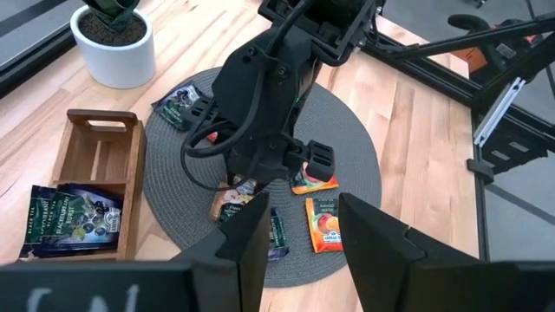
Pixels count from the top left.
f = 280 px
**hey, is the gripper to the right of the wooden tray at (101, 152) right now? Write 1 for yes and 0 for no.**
1

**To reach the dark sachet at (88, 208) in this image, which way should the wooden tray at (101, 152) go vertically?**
down

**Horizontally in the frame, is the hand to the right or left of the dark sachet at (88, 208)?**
right

